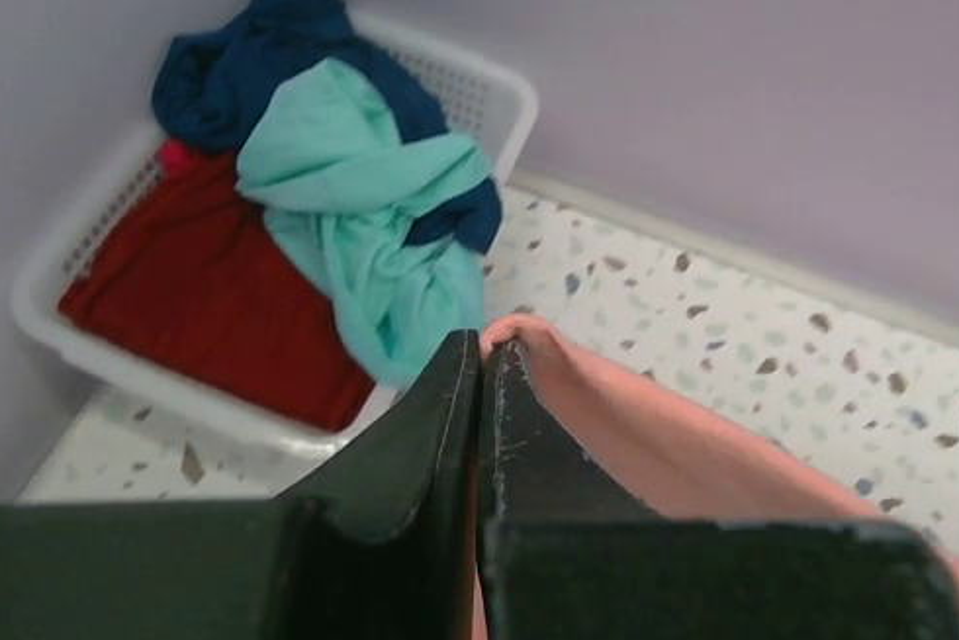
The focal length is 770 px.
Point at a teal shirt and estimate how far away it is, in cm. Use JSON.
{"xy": [333, 177], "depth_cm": 54.0}
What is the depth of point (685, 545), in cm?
3.2
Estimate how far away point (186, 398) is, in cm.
47.0
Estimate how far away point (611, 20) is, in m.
0.56
